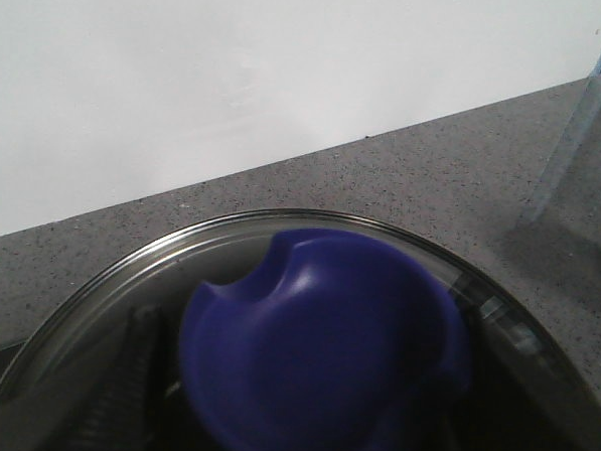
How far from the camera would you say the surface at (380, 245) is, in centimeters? Looks like 12.3 cm.
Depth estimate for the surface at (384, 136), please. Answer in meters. Maybe 0.501 m.
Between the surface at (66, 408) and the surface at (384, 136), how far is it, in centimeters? About 45.9 cm apart.
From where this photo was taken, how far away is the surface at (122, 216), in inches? Somewhere near 15.3 in.
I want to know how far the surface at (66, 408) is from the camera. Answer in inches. Depth: 2.9 in.
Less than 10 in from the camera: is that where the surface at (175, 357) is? Yes.
